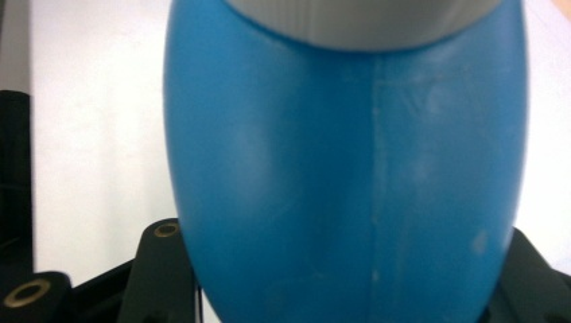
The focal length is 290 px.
closer one? pixel [96, 302] / pixel [78, 19]

Pixel [96, 302].

Does pixel [521, 221] sit beyond the 0.4 meters mark from the camera? True or false?

False.

Depth estimate for pixel [142, 133], please. Answer in m.

0.244 meters.

